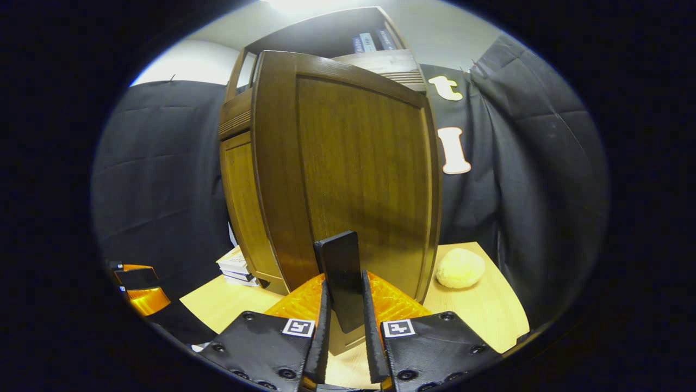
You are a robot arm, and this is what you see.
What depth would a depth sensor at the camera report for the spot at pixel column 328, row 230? 0.132 metres
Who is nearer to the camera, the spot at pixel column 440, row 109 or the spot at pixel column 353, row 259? The spot at pixel column 353, row 259
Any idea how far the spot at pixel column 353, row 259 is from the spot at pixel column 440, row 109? 0.958 metres
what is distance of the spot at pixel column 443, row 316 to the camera 0.060 metres
